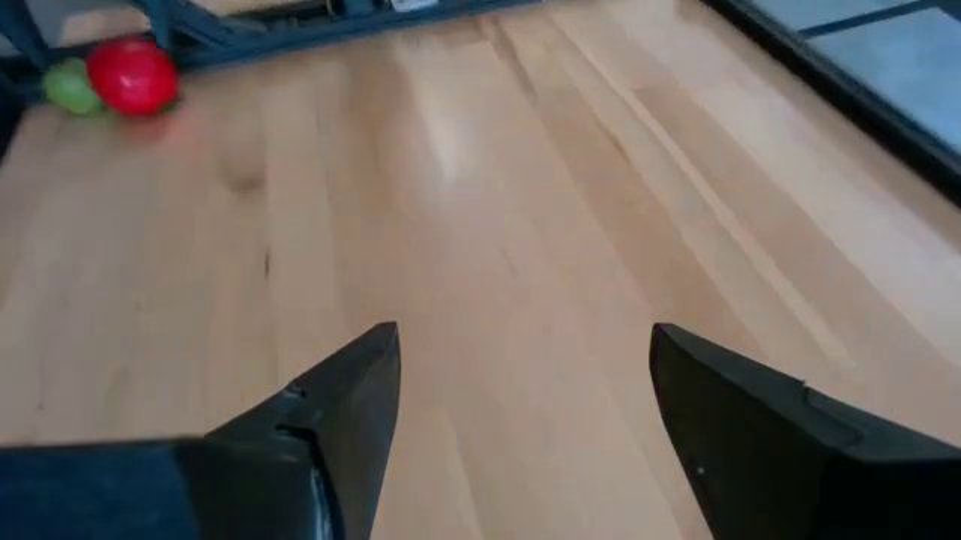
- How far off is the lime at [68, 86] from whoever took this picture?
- 45.3 centimeters.
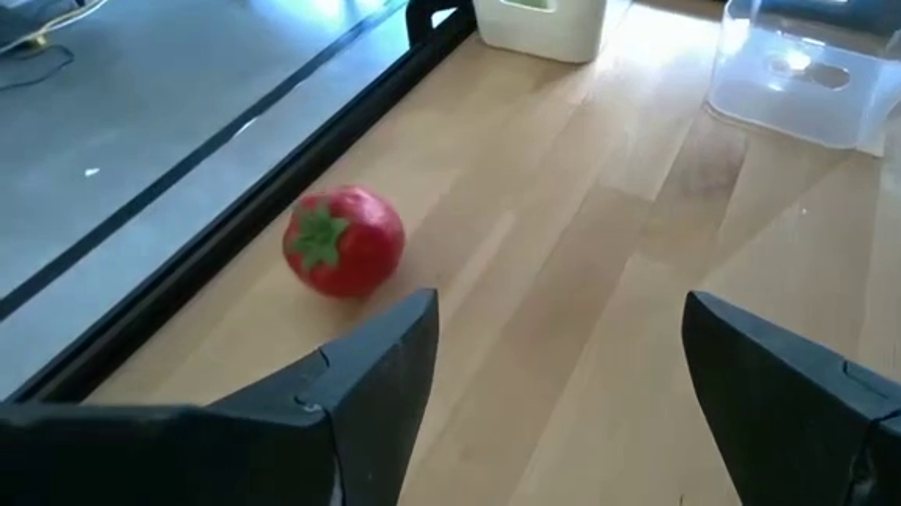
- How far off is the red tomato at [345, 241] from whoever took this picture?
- 29.2 centimeters.
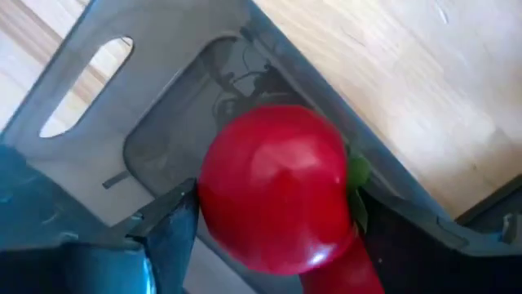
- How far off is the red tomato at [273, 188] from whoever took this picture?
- 8.8 centimeters.
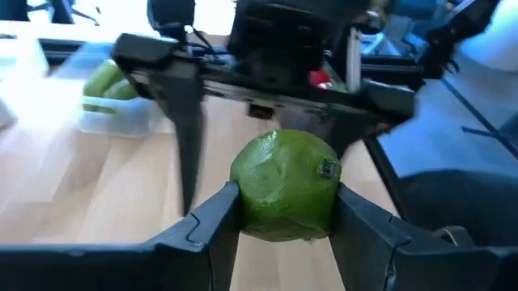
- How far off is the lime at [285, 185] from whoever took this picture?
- 9.1 centimeters.
